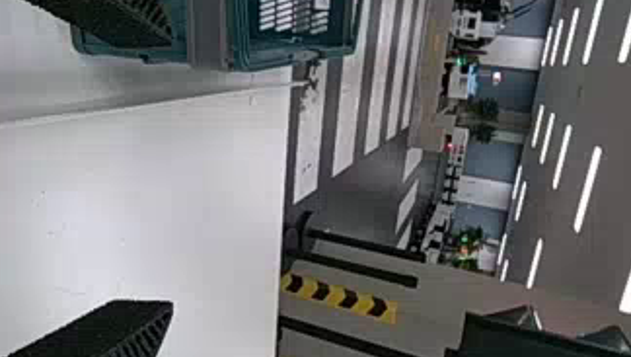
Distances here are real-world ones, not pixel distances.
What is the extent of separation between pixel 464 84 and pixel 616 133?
4052 millimetres

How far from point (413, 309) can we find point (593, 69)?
246.56 inches

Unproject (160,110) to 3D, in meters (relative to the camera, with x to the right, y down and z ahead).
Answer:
(-0.172, -0.076, 0.479)

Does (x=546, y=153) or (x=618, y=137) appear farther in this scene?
(x=546, y=153)

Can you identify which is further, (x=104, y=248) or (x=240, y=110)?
(x=240, y=110)

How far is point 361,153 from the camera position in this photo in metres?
4.206

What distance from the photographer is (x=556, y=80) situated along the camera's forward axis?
997.9cm

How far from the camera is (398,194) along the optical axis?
22.310ft

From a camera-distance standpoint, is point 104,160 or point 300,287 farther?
point 300,287

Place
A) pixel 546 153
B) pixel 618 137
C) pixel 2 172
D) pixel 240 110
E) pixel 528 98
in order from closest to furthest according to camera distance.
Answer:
1. pixel 2 172
2. pixel 240 110
3. pixel 618 137
4. pixel 546 153
5. pixel 528 98

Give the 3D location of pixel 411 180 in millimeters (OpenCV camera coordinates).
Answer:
(1834, 37, 7938)

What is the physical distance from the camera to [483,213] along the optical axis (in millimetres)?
13959

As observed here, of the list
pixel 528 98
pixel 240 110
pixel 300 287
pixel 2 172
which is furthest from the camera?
pixel 528 98

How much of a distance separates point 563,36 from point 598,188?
6464 millimetres

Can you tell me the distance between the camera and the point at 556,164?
321.21 inches

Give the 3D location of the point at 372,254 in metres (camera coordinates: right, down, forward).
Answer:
(0.479, 0.628, 3.484)

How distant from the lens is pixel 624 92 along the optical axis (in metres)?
5.017

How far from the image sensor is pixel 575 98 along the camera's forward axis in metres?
7.536

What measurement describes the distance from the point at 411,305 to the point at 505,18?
8722 millimetres

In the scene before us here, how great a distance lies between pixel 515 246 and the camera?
10986 mm

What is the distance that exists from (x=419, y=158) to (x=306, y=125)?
5.945 metres

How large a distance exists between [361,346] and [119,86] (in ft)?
5.420

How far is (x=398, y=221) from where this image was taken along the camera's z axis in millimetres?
7371
